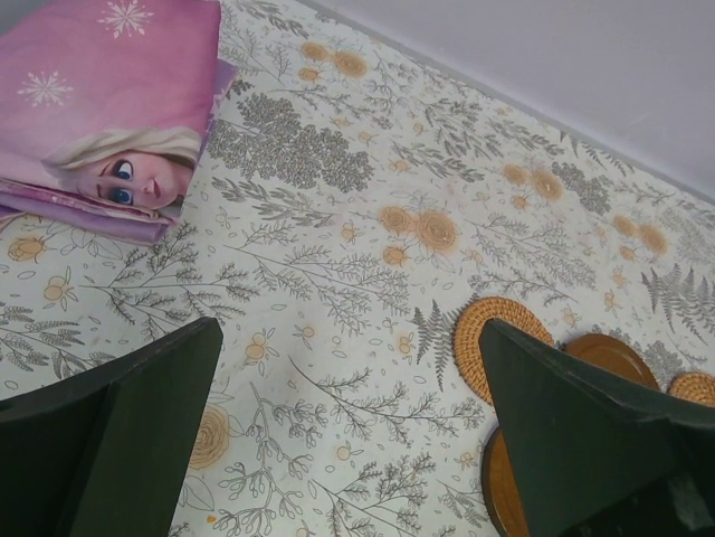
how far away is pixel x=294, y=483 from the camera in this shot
Roughly 0.279 metres.
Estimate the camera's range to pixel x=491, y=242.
It's about 0.425 metres away.
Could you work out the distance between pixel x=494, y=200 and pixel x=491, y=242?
~0.055 metres
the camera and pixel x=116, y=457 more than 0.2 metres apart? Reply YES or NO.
NO
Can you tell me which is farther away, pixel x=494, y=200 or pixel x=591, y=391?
Pixel x=494, y=200 is more distant.
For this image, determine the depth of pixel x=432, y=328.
Estimated at 0.363 metres.
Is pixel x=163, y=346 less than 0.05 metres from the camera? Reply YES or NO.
NO
